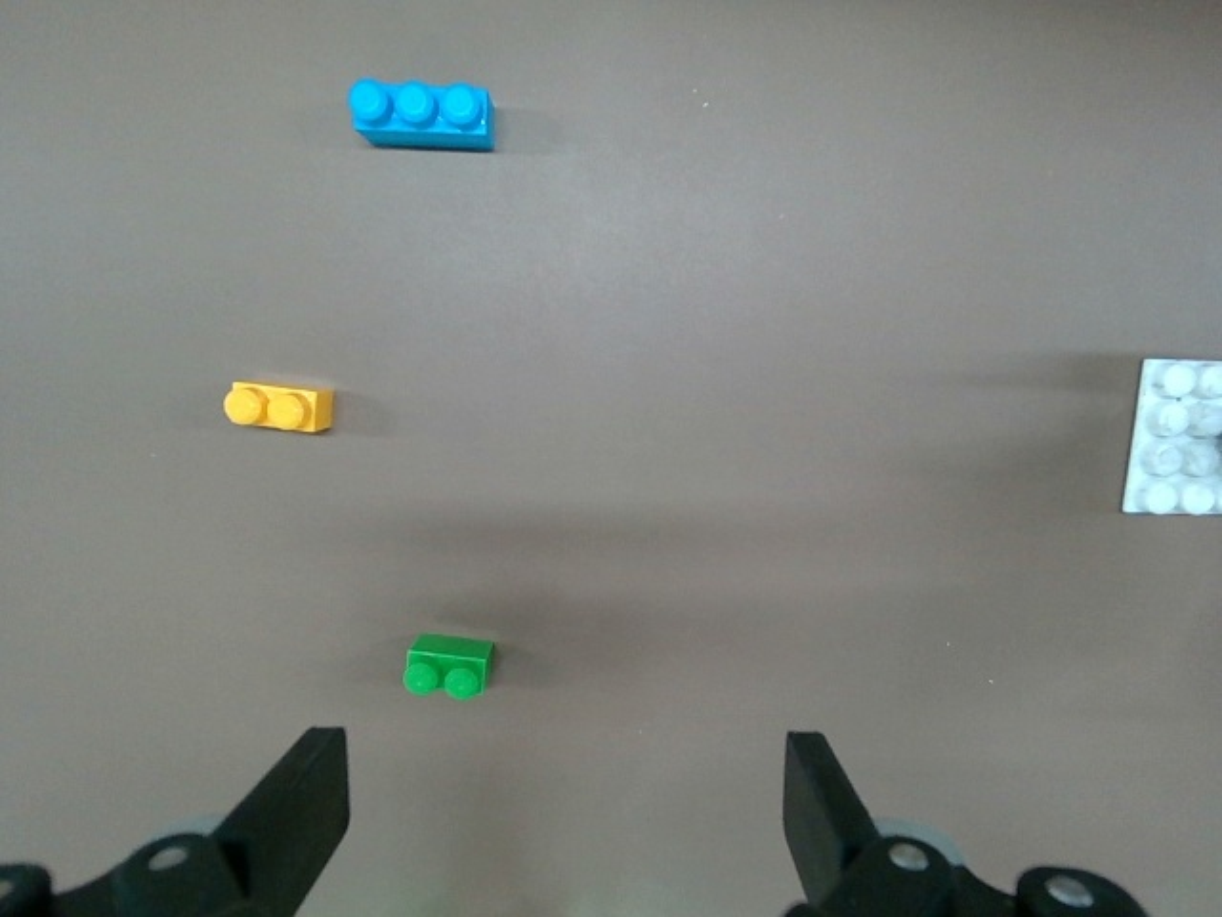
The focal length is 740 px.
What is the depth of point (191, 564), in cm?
60.8
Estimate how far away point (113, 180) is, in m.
0.558
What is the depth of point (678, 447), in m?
0.604
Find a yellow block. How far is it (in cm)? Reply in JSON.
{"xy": [252, 402], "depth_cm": 54.0}
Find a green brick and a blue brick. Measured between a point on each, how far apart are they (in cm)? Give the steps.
Green brick: at (455, 663), depth ≈ 58.8 cm
Blue brick: at (422, 115), depth ≈ 51.3 cm
Gap in the image plane ≈ 40.2 cm
Depth gap = 58.8 - 51.3 = 7.5 cm
Straight-line distance = sqrt(gap in the image plane^2 + depth gap^2) = sqrt(40.2^2 + 7.5^2) = 40.9 cm
